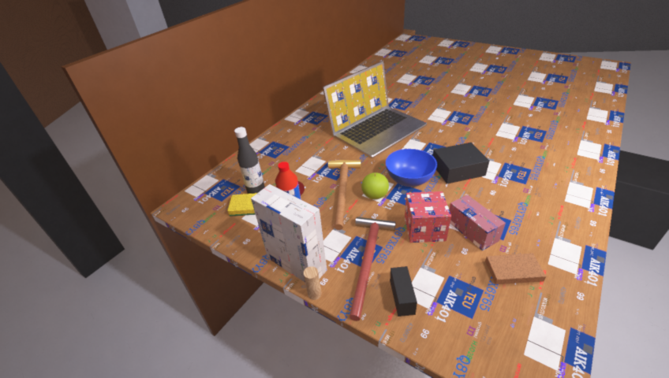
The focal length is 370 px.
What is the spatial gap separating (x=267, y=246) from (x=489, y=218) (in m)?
0.574

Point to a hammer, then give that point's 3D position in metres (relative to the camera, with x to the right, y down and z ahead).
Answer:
(341, 187), at (0.023, -0.004, 1.145)

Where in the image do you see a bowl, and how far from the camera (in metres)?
[410,167], 1.224 metres

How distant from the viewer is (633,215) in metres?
1.786

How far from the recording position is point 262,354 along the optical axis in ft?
5.118

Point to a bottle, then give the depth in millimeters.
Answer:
(248, 164), 1096 millimeters

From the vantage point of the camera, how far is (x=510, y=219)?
3.384 ft

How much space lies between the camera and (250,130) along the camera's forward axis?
1415 mm

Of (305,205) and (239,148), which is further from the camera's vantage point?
(239,148)

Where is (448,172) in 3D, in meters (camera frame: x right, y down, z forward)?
(0.354, -0.050, 1.136)

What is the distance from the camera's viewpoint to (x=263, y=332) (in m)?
1.636

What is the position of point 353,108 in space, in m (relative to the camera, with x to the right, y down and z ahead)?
(0.075, -0.316, 1.430)

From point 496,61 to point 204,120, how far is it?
1.470 metres

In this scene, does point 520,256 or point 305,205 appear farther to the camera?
point 520,256

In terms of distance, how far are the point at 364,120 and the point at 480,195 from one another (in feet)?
1.855

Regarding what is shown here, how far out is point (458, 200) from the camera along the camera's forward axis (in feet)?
3.285

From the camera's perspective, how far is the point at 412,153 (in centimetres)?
121.6

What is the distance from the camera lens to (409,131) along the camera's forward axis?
1394 millimetres

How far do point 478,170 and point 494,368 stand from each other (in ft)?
2.010

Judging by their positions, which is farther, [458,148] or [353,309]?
[458,148]

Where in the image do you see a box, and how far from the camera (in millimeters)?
(476, 222), 935 millimeters
